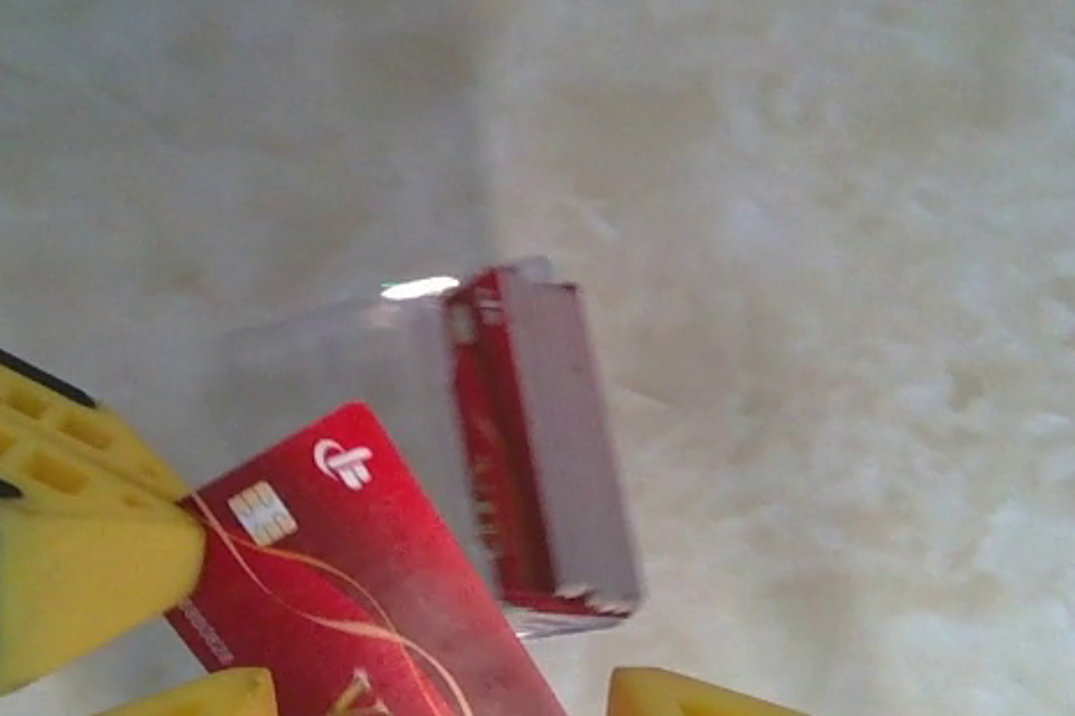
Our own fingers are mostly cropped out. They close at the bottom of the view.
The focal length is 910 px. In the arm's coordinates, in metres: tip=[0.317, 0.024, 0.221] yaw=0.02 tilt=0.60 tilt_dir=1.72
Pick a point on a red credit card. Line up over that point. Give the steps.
Red credit card: at (340, 585)
Going straight down, the gripper lands at: (478, 616)
Error right in the image ≈ -0.026 m
Error up in the image ≈ 0.007 m
Image right, in the arm's axes = (cos(yaw), sin(yaw)) = (cos(0.02), sin(0.02)) = (1.000, 0.020)
Image up, in the arm's axes = (-sin(yaw), cos(yaw)) = (-0.020, 1.000)
Move = error right × image right + error up × image up = -0.026 × (1.000, 0.020) + 0.007 × (-0.020, 1.000) = (-0.026, 0.006) m
New position = tip + move = (0.317, 0.024) + (-0.026, 0.006) = (0.291, 0.030) m
Distance to move = √((-0.026)² + 0.006²) = 0.027 m
Lined up already (within 0.02 m)? 0.027 ≥ 0.02, so no
